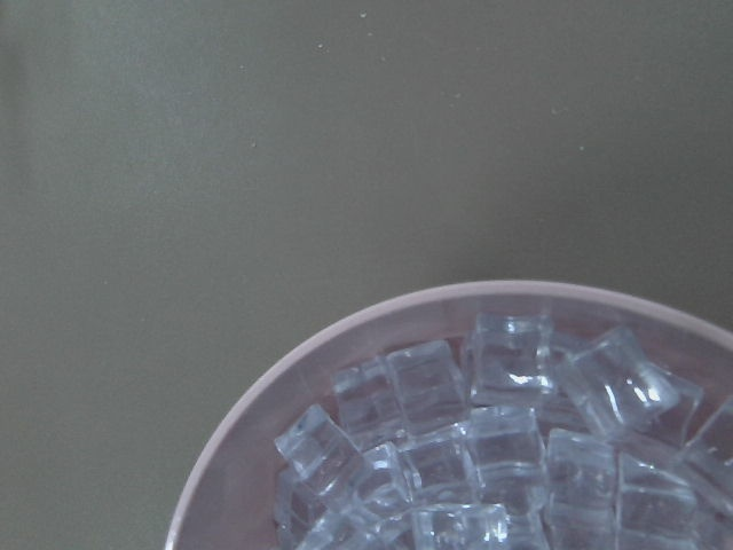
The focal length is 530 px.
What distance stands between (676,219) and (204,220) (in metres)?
0.216

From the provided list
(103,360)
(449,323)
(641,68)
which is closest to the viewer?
(449,323)

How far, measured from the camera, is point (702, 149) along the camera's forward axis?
21.3 cm

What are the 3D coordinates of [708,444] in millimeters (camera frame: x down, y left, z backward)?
(45, -93, -145)

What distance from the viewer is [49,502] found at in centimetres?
28.6

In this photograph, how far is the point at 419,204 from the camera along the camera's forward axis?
24.3cm

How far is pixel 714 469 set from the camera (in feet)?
0.474

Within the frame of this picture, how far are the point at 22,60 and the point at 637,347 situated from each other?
1.182 feet

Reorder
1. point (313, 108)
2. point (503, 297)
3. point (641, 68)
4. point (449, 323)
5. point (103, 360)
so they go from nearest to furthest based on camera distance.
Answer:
1. point (503, 297)
2. point (449, 323)
3. point (641, 68)
4. point (313, 108)
5. point (103, 360)

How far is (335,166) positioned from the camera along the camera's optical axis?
0.256 meters

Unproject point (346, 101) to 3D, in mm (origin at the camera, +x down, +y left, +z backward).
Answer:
(-85, 10, -257)

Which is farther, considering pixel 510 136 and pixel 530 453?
pixel 510 136

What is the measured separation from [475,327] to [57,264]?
0.246 m

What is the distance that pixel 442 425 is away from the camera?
17.5 cm

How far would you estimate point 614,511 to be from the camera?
16.4 cm

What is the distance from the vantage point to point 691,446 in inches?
5.80

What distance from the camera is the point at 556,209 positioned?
0.743 ft

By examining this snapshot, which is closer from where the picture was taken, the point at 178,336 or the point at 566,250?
the point at 566,250

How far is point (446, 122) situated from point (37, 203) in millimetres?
235

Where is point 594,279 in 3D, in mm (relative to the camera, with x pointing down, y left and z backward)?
(0, -95, -221)

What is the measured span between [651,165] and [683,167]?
0.039ft

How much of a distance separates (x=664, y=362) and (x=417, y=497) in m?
0.085
